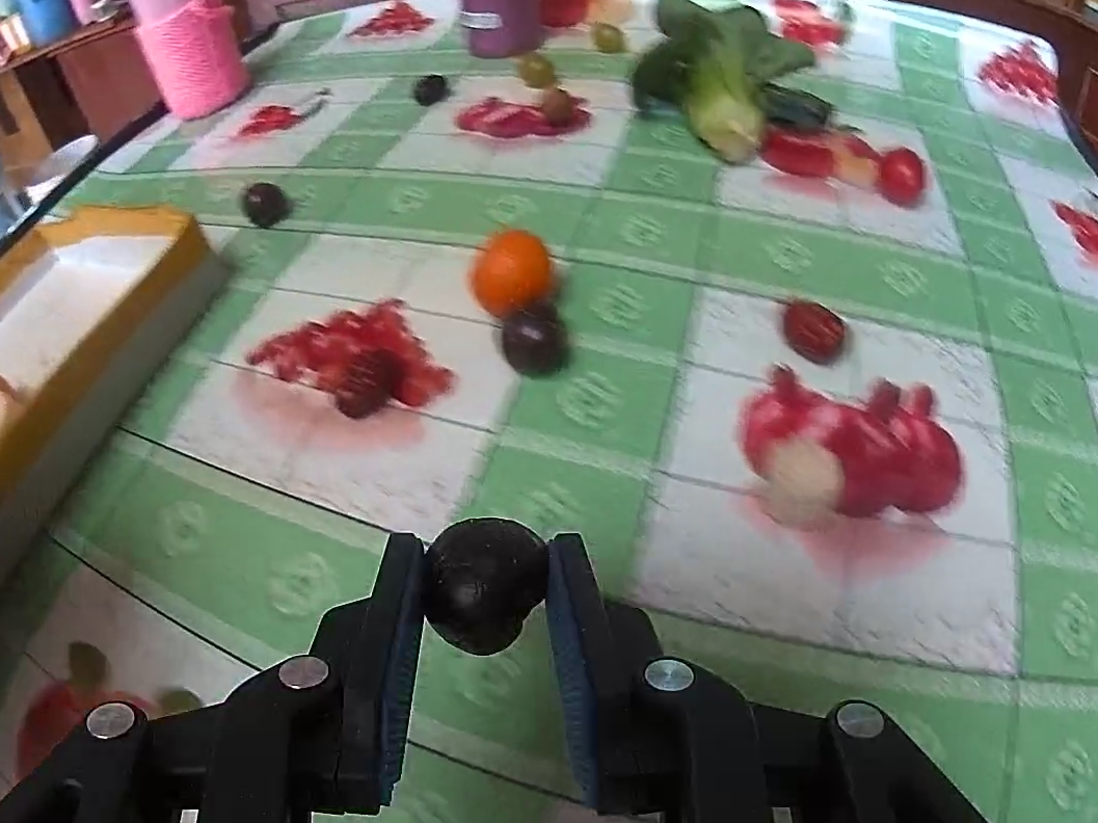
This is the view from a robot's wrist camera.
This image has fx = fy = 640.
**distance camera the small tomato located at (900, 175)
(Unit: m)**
About 0.261 metres from the camera.

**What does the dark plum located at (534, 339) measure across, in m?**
Just about 0.024 metres.

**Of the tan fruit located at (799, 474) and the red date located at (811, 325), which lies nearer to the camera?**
The tan fruit is closer.

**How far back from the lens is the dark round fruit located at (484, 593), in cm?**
It's 11.1 centimetres away.

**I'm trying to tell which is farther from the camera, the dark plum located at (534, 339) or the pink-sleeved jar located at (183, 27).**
My answer is the pink-sleeved jar.

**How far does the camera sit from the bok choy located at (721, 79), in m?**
It's roughly 0.299 metres from the lens.

